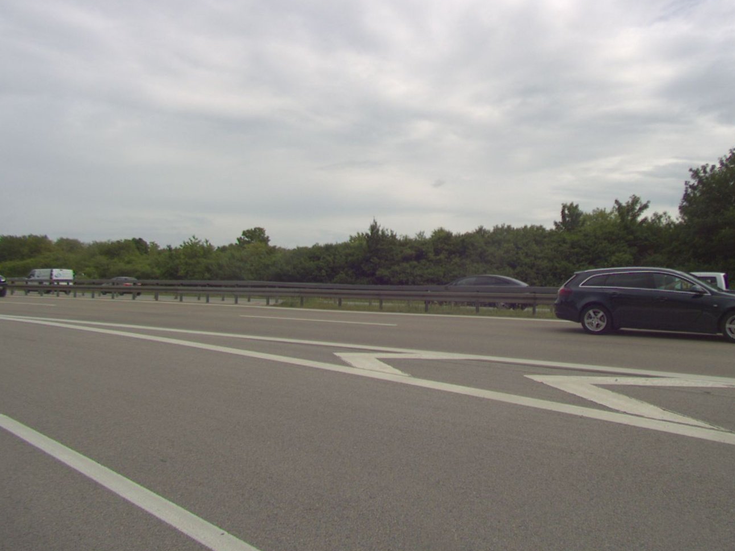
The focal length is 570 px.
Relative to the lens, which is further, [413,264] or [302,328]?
[413,264]

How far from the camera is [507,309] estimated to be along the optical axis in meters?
13.4

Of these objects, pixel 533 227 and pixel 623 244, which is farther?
pixel 533 227

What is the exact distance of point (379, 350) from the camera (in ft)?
33.1

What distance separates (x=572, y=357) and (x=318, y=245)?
43.2 metres

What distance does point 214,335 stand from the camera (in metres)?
13.1

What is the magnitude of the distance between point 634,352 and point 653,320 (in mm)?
2733

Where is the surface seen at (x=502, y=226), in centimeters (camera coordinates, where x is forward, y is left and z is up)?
(4388, -1059, 373)

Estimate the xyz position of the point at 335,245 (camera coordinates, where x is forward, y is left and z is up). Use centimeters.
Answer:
(5212, 283, 267)

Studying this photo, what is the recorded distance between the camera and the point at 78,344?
11.9m

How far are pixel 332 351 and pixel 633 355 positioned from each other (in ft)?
16.8

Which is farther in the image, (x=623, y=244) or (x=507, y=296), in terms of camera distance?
(x=623, y=244)

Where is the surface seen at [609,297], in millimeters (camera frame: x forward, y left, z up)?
(11989, -5247, -477)

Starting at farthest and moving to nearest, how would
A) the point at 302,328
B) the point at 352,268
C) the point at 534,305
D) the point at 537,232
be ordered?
1. the point at 352,268
2. the point at 537,232
3. the point at 302,328
4. the point at 534,305

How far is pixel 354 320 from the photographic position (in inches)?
671

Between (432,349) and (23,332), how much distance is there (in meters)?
10.4

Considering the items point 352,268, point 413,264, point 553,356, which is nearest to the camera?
point 553,356

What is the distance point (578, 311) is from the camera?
12.3m

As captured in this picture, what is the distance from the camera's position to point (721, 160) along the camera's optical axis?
32.7m

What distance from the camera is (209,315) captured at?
65.5ft

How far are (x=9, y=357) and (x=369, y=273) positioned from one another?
116ft

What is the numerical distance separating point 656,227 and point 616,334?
2824 cm

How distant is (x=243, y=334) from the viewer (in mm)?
13239
